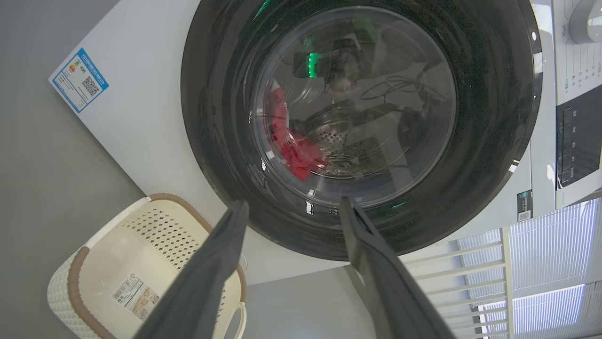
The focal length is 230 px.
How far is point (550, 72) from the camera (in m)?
0.282
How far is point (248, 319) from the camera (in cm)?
62.2
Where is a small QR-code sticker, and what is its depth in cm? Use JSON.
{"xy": [523, 215], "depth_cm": 37.8}
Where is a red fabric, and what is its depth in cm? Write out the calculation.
Pixel: (302, 152)
Edges: (270, 107), (312, 170)
Apparent size = sqrt((312 - 270)^2 + (170 - 107)^2) = 76 px
Actual size: about 13.6 cm
Distance from the camera = focal length * actual size / apparent size = 230 * 13.6 / 76 = 41.2 cm
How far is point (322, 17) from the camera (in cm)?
29.2
